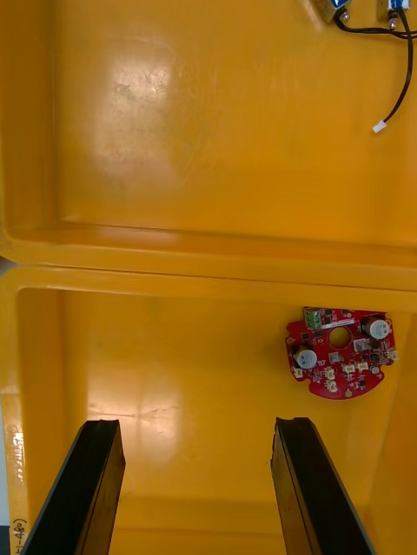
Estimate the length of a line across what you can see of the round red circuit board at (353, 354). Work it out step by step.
Actual span ~ 9.1 cm
Edge pixels: (288, 351), (396, 357)
Apparent span = sqrt((396 - 288)**2 + (357 - 351)**2) = 108 px
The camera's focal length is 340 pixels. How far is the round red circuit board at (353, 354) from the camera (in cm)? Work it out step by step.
Depth = focal length * actual span / apparent span = 340 * 9.1 / 108 = 28.6 cm
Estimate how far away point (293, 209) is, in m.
0.271
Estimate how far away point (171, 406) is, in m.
0.312
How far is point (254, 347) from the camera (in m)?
0.298
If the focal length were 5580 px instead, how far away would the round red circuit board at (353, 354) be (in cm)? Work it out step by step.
Depth = focal length * actual span / apparent span = 5580 * 9.1 / 108 = 470.2 cm
